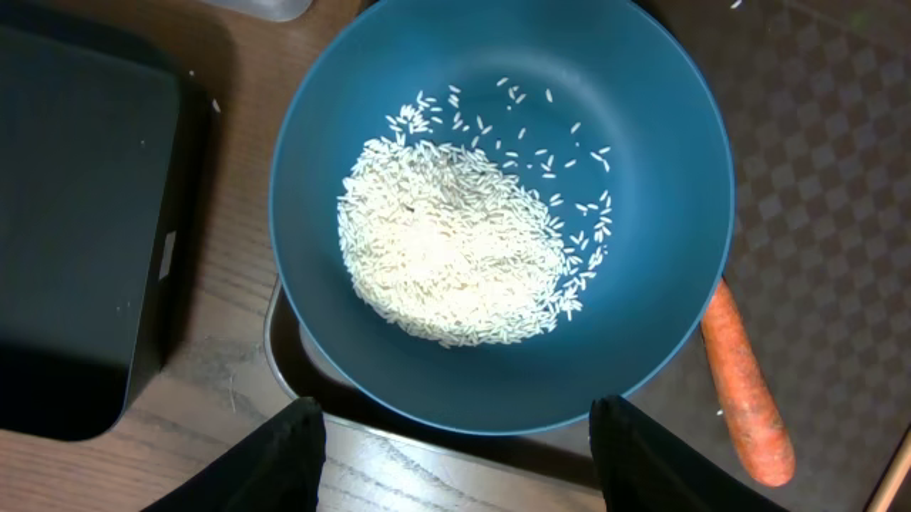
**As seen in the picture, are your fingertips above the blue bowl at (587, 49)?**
Nope

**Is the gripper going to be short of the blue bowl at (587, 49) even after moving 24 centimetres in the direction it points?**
Nope

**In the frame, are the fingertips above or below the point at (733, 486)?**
Above

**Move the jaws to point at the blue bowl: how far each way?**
Right by 6.0 centimetres and up by 6.5 centimetres

